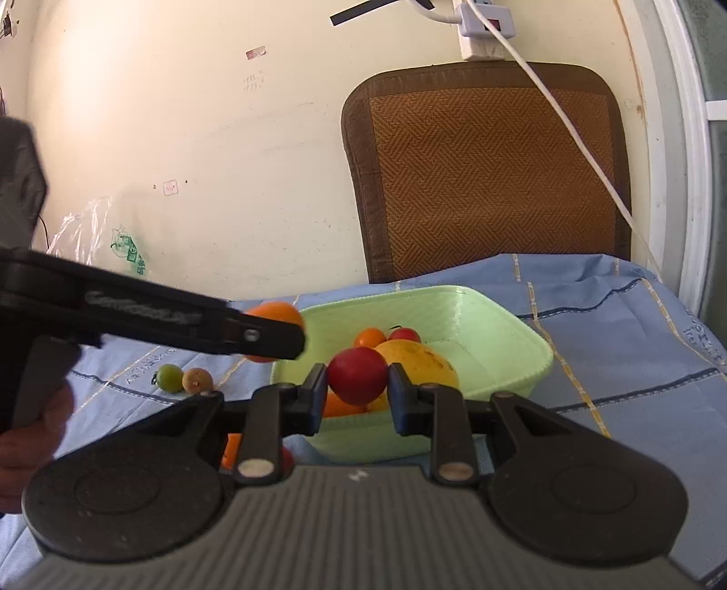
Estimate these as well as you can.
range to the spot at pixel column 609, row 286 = 322 mm
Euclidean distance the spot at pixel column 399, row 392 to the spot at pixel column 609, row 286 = 358 mm
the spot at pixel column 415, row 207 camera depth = 409 mm
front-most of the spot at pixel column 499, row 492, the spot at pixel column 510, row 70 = the spot at pixel column 499, row 492
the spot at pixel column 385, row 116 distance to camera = 367 mm
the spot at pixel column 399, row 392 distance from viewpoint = 111 mm
